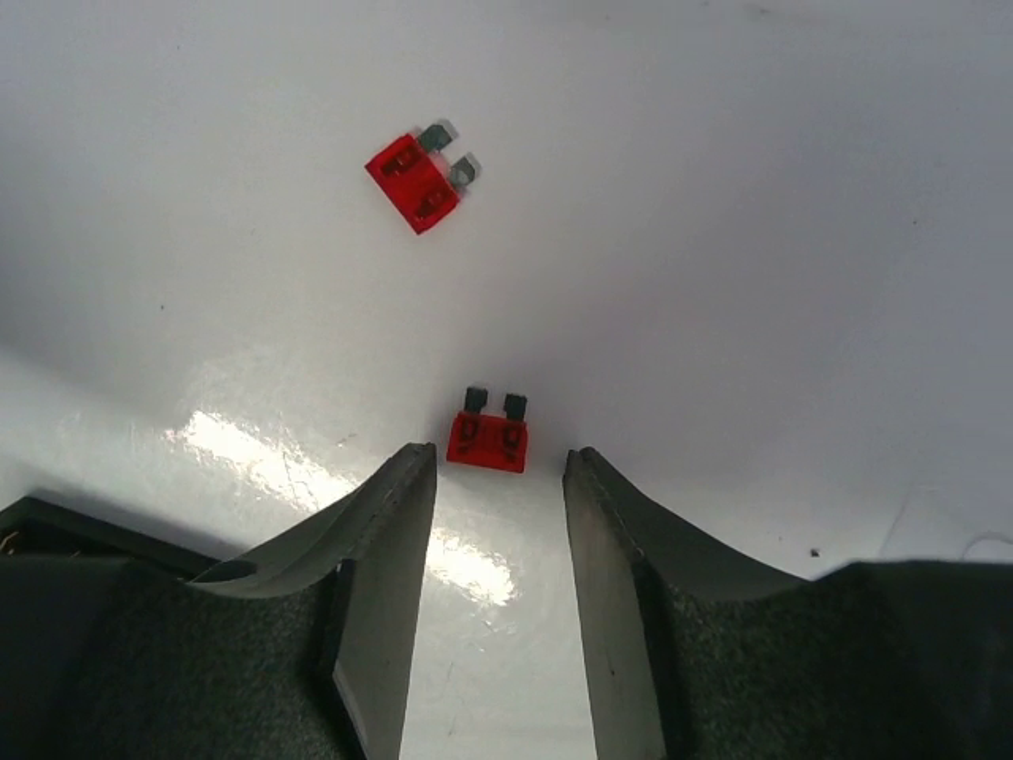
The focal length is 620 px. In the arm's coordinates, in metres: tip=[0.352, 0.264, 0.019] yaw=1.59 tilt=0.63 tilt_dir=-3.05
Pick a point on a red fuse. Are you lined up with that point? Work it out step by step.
Red fuse: at (405, 170)
Going straight down, the gripper lands at: (488, 455)
Error right in the image ≈ -0.017 m
Error up in the image ≈ 0.066 m
Image right, in the arm's axes = (cos(yaw), sin(yaw)) = (cos(1.59), sin(1.59)) = (-0.019, 1.000)
Image up, in the arm's axes = (-sin(yaw), cos(yaw)) = (-1.000, -0.019)
Move = error right · image right + error up · image up = -0.017 · (-0.019, 1.000) + 0.066 · (-1.000, -0.019) = (-0.066, -0.018) m
New position = tip + move = (0.352, 0.264) + (-0.066, -0.018) = (0.286, 0.246) m
Distance to move = √((-0.066)² + (-0.018)²) = 0.068 m
Lined up (within 0.02 m)? 0.068 ≥ 0.02, so no
